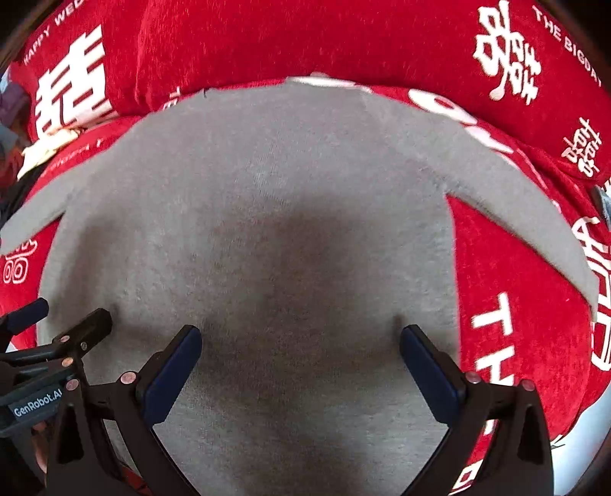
1. Estimate, in the real 3D scene, the distance from the point at (320, 456) to the point at (449, 337). Measure in meters. Round it.
0.10
2. depth from camera for the point at (449, 337)
Measure in meters. Round it.
0.11
3. More than 0.3 meters between the camera and the point at (282, 142)?
No.
4. How far apart, point to point, are the point at (238, 133) and the point at (415, 276) in meters? Round it.
0.21
5. The point at (320, 456) vs the point at (415, 276), which is nearer the lens?
point at (320, 456)
6. What is the distance between the camera and the point at (297, 252) in meters? Round it.
0.14
7. Is the separation between the point at (238, 133) and the camera under 0.5 meters?
Yes.
